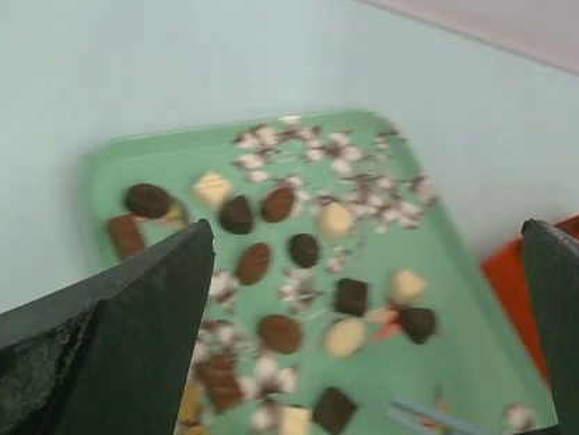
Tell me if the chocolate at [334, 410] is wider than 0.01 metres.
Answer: yes
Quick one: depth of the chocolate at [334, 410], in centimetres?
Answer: The camera is 38.5 centimetres from the chocolate at [334, 410].
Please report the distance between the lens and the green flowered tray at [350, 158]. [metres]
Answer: Around 0.541 metres.
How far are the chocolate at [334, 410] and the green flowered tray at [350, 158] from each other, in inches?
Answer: 9.4 inches
